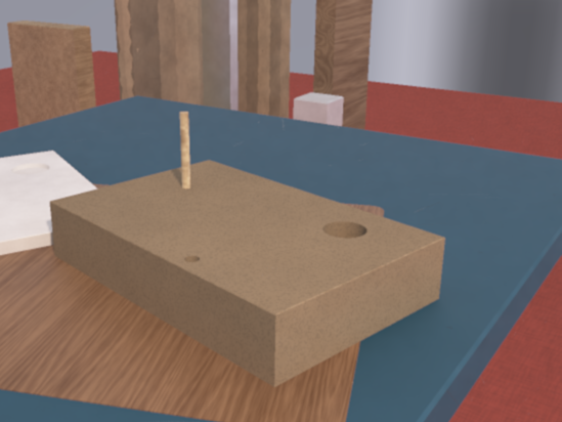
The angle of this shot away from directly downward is 69°.
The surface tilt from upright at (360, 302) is 0°.
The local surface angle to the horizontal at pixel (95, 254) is 90°.
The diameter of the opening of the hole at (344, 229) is 27 millimetres.
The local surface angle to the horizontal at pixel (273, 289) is 0°.
